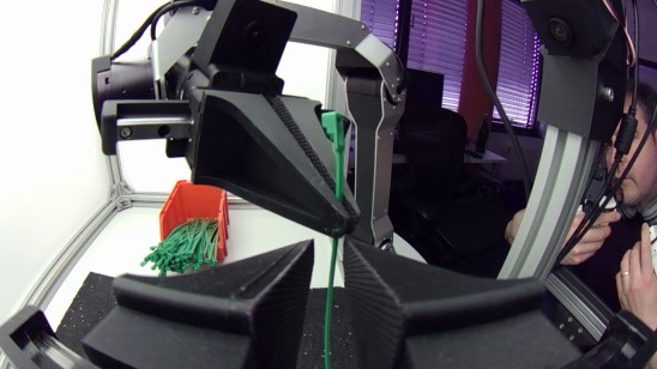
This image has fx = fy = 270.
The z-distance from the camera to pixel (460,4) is 87 in.
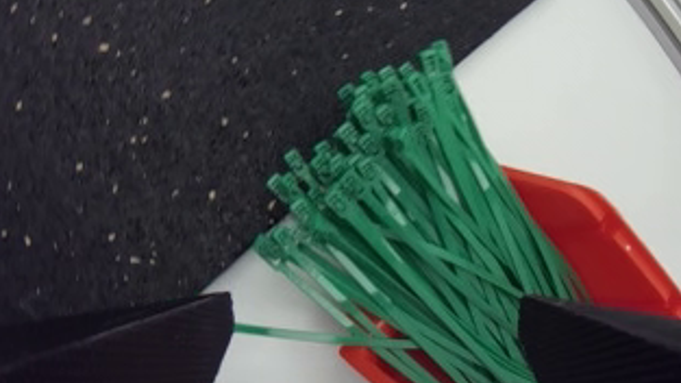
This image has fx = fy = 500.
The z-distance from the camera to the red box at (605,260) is 10 in.
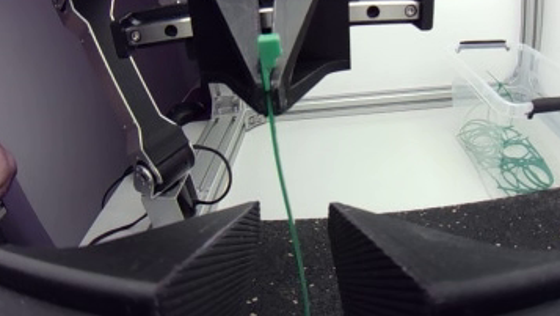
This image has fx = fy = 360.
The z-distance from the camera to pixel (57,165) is 57 in.
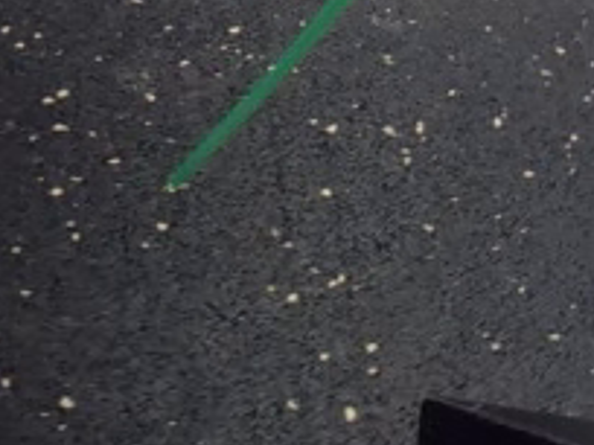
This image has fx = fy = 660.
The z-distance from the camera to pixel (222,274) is 12 in.
